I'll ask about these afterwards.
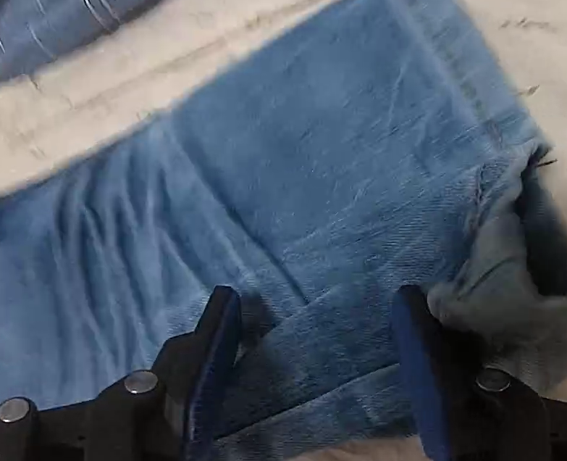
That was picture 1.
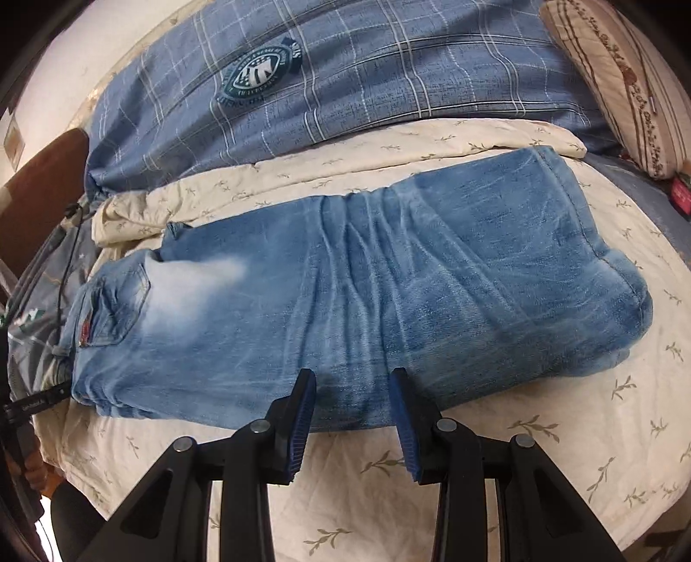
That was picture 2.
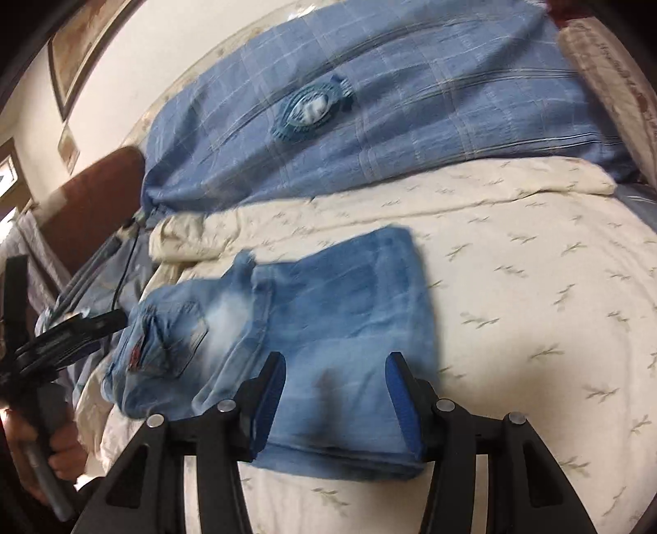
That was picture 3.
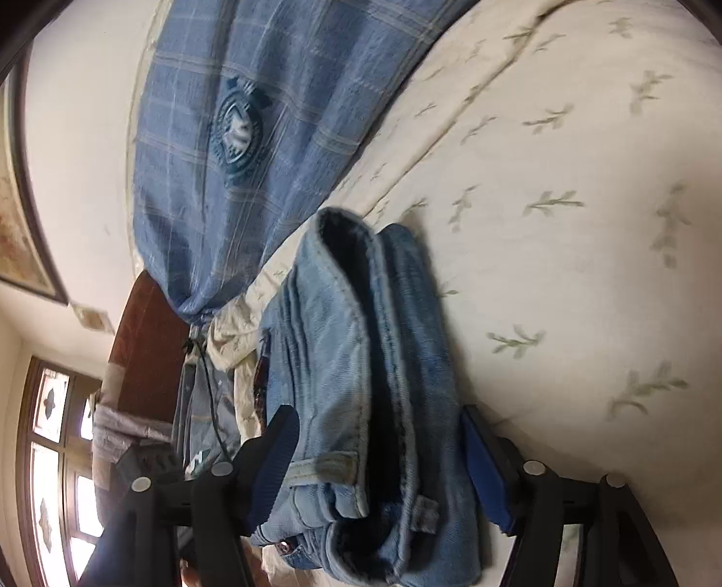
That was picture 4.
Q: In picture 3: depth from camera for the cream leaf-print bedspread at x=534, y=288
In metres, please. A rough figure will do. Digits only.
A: 0.15
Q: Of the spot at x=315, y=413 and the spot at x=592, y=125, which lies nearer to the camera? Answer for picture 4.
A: spot at x=592, y=125
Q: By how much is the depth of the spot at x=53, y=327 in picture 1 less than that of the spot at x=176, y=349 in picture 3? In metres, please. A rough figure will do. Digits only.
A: 0.07
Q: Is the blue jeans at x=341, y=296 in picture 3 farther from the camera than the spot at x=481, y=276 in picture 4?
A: Yes.
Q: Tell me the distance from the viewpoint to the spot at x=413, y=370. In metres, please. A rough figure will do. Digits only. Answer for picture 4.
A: 0.12
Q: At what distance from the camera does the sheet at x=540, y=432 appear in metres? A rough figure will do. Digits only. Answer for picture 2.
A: 0.09
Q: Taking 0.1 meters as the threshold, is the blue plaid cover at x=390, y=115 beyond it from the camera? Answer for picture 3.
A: Yes.
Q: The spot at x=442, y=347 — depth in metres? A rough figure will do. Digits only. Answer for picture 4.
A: 0.12
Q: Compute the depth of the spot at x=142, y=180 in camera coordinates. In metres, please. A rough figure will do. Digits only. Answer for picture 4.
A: 0.46
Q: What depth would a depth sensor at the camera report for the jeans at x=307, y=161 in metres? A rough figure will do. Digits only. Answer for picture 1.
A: 0.15
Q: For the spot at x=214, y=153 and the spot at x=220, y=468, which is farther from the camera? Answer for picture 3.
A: spot at x=214, y=153
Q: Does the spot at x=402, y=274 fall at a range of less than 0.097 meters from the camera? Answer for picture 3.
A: No.
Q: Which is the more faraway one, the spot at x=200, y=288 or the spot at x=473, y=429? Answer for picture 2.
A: spot at x=200, y=288
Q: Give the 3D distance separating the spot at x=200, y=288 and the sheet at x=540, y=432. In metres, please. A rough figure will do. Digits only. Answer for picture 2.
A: 0.26
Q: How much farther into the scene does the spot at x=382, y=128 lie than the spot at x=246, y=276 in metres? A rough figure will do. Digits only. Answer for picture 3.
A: 0.05
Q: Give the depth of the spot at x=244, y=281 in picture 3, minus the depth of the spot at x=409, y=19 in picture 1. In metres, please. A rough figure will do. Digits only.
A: 0.14
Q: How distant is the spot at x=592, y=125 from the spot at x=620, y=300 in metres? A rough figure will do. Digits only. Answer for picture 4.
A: 0.07
